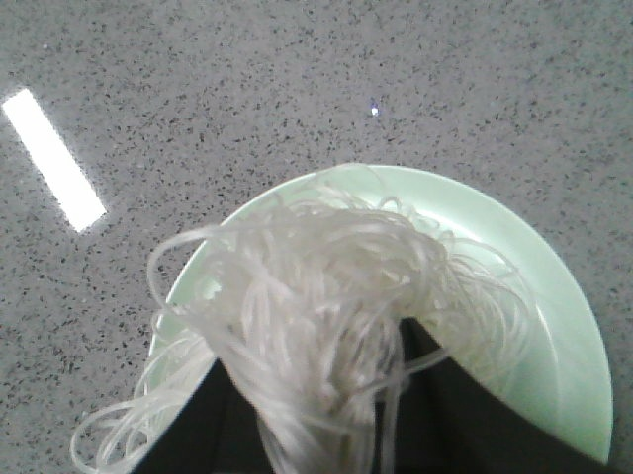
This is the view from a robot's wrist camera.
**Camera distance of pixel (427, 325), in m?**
0.211

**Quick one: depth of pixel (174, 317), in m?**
0.223

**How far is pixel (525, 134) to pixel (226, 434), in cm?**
23.1

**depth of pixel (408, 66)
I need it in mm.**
285

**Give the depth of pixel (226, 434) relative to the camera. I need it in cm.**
7.6

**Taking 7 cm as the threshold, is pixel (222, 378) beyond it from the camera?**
yes

